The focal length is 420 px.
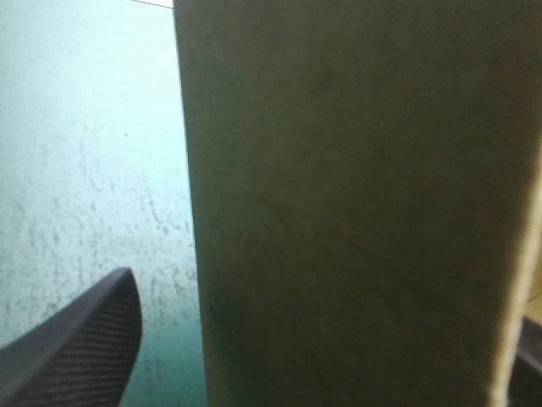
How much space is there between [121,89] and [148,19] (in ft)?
0.36

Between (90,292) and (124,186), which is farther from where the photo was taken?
(124,186)

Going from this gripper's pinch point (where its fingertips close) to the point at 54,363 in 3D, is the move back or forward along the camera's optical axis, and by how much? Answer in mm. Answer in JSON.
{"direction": "back", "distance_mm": 44}

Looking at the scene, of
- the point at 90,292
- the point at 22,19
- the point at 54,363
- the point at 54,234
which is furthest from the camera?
the point at 22,19

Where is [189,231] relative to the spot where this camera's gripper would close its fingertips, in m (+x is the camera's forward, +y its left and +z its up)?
(0.255, 0.072, -0.012)

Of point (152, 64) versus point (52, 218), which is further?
point (152, 64)

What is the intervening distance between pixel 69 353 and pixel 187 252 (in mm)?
287

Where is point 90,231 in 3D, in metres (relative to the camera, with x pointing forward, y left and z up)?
(0.338, 0.142, -0.039)

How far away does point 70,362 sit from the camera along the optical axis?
0.267 ft

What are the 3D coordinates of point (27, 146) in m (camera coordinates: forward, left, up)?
(0.348, 0.198, 0.030)

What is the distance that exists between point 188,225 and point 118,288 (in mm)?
277

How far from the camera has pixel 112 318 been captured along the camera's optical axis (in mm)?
100

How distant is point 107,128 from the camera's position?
0.39 m

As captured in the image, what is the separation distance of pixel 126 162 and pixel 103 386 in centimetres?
30.5

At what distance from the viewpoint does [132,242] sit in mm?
348

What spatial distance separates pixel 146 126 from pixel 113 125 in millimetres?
30

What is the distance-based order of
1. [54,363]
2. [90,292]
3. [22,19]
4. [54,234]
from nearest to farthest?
[54,363]
[90,292]
[54,234]
[22,19]

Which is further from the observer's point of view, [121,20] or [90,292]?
[121,20]

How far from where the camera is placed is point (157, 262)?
1.148 feet

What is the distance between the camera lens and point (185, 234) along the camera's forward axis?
1.220 ft

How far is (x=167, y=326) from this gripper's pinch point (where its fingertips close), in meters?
0.24

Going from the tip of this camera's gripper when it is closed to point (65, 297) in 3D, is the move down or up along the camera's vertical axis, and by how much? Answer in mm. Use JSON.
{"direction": "down", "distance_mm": 52}

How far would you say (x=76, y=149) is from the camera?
0.36 meters

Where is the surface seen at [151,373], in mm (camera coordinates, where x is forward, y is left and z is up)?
(309, 85, -140)

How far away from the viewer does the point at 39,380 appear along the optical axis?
0.231 ft

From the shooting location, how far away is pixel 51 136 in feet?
1.18

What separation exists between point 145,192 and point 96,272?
0.267ft
